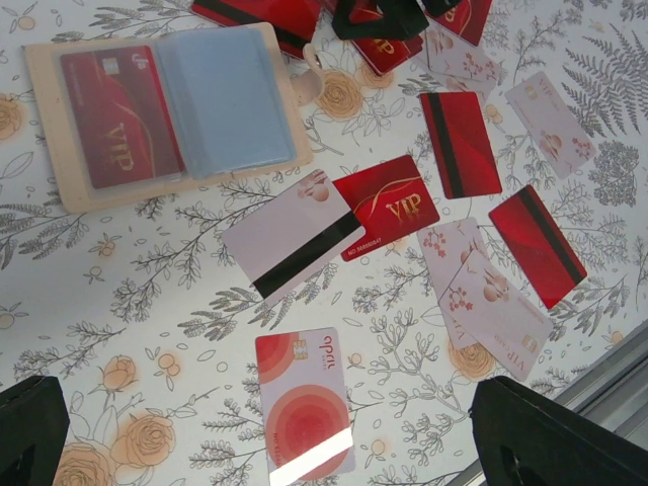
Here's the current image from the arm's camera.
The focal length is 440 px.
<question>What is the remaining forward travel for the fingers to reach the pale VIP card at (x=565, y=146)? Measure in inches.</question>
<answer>12 inches or so.</answer>
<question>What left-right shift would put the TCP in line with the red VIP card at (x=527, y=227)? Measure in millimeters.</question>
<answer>200 millimeters to the right to line up with the red VIP card at (x=527, y=227).</answer>
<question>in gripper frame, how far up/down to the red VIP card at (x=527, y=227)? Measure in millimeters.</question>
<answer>The TCP, moving up or down in the tool frame to center on the red VIP card at (x=527, y=227), needs to go 60 millimeters down.</answer>
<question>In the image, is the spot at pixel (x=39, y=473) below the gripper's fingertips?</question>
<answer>Yep.</answer>
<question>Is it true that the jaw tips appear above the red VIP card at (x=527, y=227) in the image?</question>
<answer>Nope.</answer>
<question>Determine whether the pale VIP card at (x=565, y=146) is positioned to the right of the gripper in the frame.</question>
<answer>yep</answer>
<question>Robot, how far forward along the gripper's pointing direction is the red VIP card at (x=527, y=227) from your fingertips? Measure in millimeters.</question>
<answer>241 millimeters along the approach axis.</answer>
